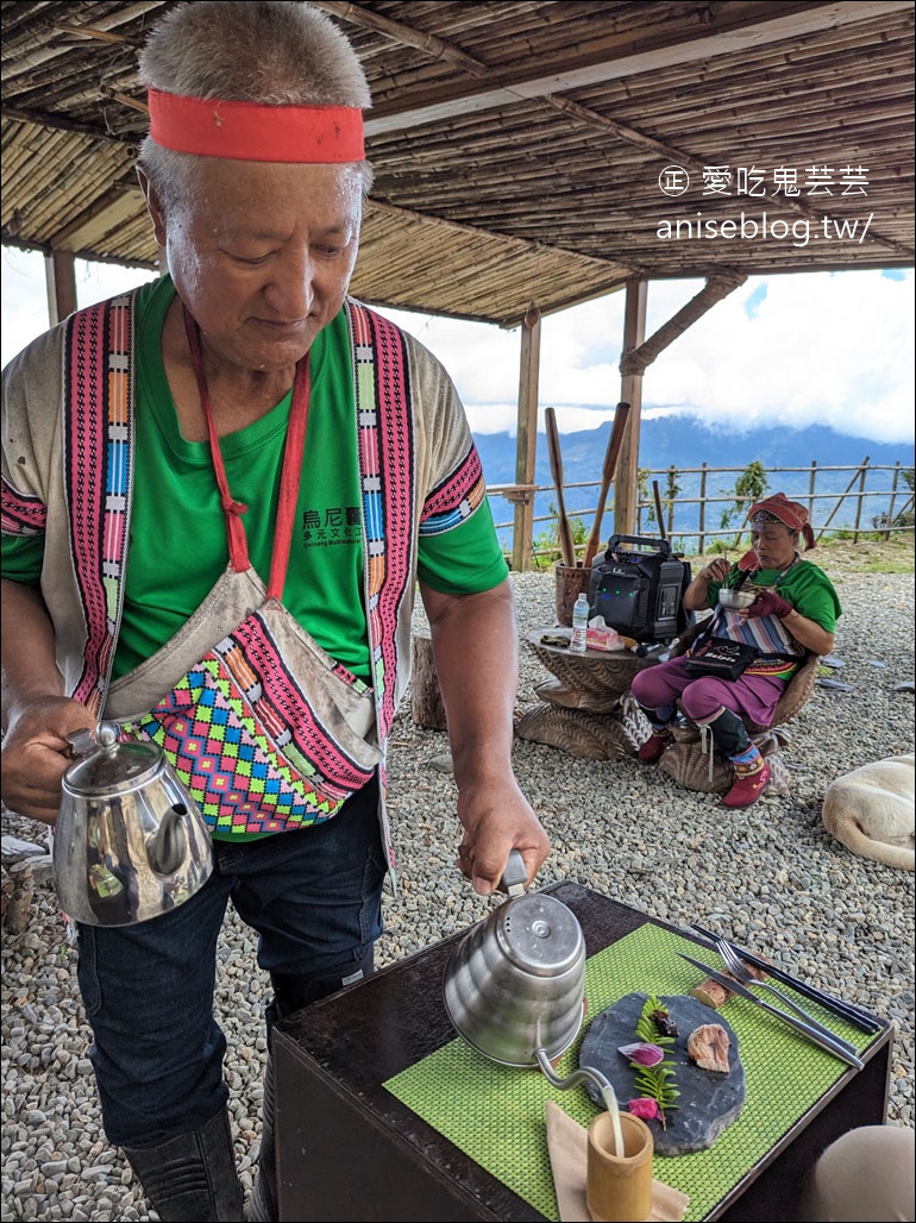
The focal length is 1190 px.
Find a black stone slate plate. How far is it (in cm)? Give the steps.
Pixel: (691, 1082)
Opposite edges: (601, 1013), (729, 1124)
Span in pixels = √((729 - 601)² + (1124 - 1013)²) = 169 px
Real span ≈ 14.8 cm
Distance = focal length · real span / span in pixels = 1190 · 14.8 / 169 = 104.2 cm
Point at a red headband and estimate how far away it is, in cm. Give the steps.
Pixel: (257, 129)
Opposite edges: (149, 121), (362, 138)
Span in pixels = √((362 - 149)² + (138 - 121)²) = 214 px
Real span ≈ 15.7 cm
Distance = focal length · real span / span in pixels = 1190 · 15.7 / 214 = 87.3 cm
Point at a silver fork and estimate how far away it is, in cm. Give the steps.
Pixel: (752, 979)
Opposite edges: (715, 948), (855, 1052)
Span in pixels = √((855 - 715)² + (1052 - 948)²) = 174 px
Real span ≈ 17.7 cm
Distance = focal length · real span / span in pixels = 1190 · 17.7 / 174 = 121.1 cm
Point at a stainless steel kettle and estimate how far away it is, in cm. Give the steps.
Pixel: (524, 985)
Opposite edges: (509, 855), (619, 1151)
Span in pixels = √((619 - 509)² + (1151 - 855)²) = 316 px
Real span ≈ 25.5 cm
Distance = focal length · real span / span in pixels = 1190 · 25.5 / 316 = 96.0 cm
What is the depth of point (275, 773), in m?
1.096
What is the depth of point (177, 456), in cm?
103.0
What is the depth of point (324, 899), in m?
1.191
